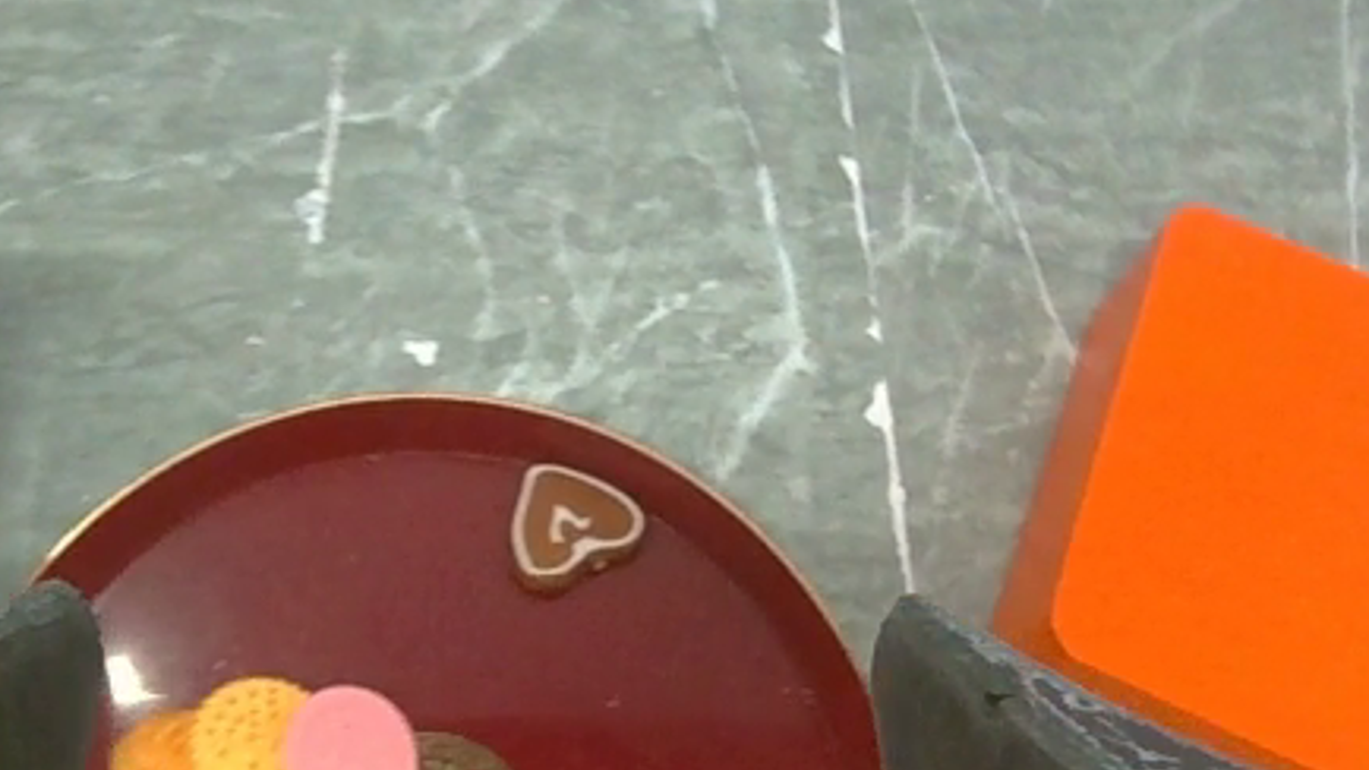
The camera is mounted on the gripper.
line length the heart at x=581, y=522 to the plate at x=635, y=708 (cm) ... 6.7
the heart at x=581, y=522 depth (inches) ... 18.8
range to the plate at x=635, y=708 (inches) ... 18.1
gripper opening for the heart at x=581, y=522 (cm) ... 4.1
